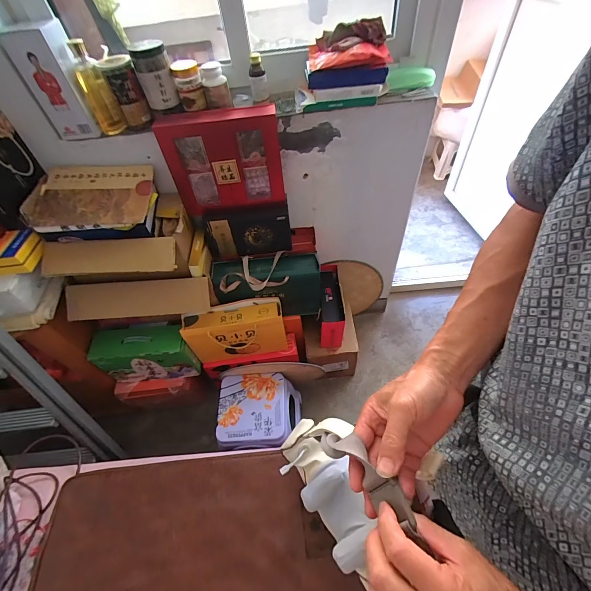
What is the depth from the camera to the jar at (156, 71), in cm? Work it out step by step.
Opposite edges: (143, 41), (167, 111)
Physical size across the line of sight ≈ 19.2 cm
Size in pixels = √((167 − 143)² + (111 − 41)²) = 74 px
Focal length ≈ 320 px
Distance = focal length × physical size ÷ size in pixels = 320 × 19.2 ÷ 74 = 83.0 cm
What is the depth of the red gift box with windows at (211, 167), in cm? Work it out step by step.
Opposite edges: (157, 142), (277, 123)
Physical size across the line of sight ≈ 35.6 cm
Size in pixels = √((277 − 157)² + (142 − 123)²) = 121 px
Distance = focal length × physical size ÷ size in pixels = 320 × 35.6 ÷ 121 = 94.1 cm
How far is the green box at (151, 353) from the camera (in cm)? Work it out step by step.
Opposite edges: (87, 357), (191, 350)
Physical size across the line of sight ≈ 39.2 cm
Size in pixels = √((191 − 87)² + (357 − 350)²) = 104 px
Distance = focal length × physical size ÷ size in pixels = 320 × 39.2 ÷ 104 = 120.6 cm
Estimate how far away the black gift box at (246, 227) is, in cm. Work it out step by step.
Opposite edges: (205, 236), (290, 227)
Physical size across the line of sight ≈ 29.2 cm
Size in pixels = √((290 − 205)² + (236 − 227)²) = 85 px
Distance = focal length × physical size ÷ size in pixels = 320 × 29.2 ÷ 85 = 109.9 cm
